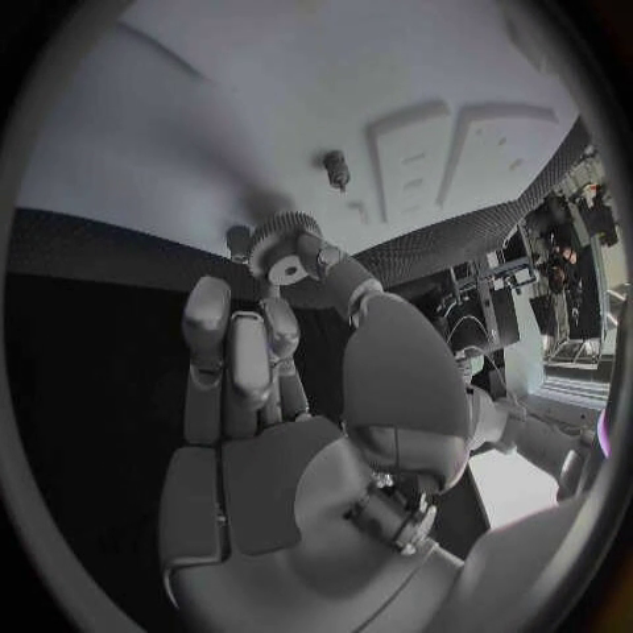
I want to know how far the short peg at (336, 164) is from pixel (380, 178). about 4.2 cm
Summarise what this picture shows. A grey robotic hand, seen through a round fisheye view, has its fingertips at a toothed gear beside a pale surface with small dark parts, with lab equipment in the background.
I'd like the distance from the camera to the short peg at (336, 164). about 9.0 cm
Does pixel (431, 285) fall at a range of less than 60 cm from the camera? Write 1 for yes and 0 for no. 0
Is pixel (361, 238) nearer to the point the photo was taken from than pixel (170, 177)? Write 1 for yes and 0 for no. 0
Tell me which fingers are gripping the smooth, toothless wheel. The wheel at the fingertips isn't smooth; it has teeth all around its rim, like a gear.
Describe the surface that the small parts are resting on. The small parts are on a smooth, pale grey surface with raised panel shapes and a dark textured edge.
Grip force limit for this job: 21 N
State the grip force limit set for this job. The grip force limit is 21 N.
